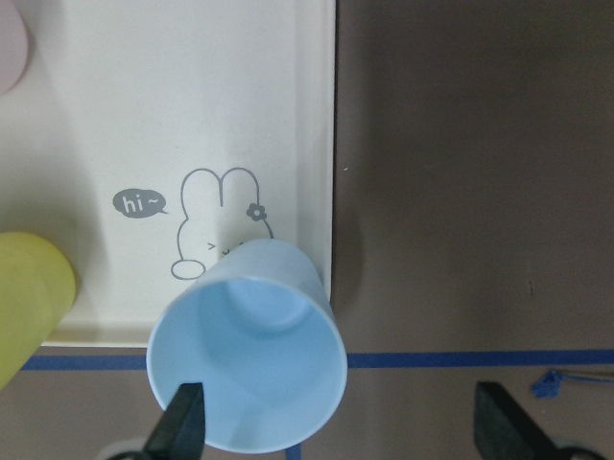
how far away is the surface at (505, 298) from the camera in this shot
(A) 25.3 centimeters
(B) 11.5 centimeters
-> A
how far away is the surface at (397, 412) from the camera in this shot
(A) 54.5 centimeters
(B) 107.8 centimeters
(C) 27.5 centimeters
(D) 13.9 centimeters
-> C
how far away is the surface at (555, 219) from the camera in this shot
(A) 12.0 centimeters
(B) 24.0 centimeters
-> B
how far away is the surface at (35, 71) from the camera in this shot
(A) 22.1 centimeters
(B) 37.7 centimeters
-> A
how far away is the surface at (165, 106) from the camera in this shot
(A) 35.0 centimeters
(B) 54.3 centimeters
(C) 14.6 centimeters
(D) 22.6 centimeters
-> D
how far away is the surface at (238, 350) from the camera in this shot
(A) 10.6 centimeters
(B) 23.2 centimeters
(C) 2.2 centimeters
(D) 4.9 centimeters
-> B
